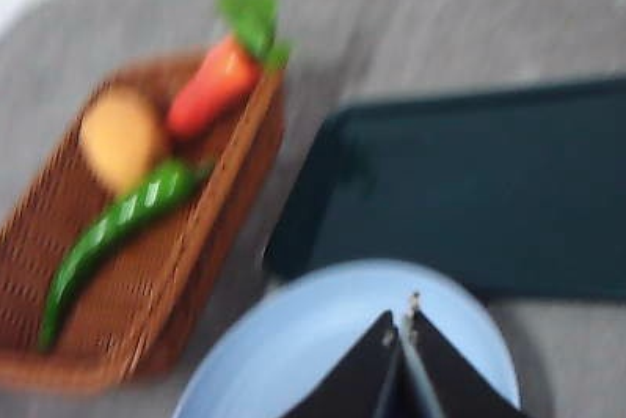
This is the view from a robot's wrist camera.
Prompt: Panning which way, right or left, would be sensible if you want the dark green pepper at (167,187) centred in the shot?
Response: left

Prompt: In the camera view, which side of the dark green pepper at (167,187), right or left, faces away from the gripper?
Response: left

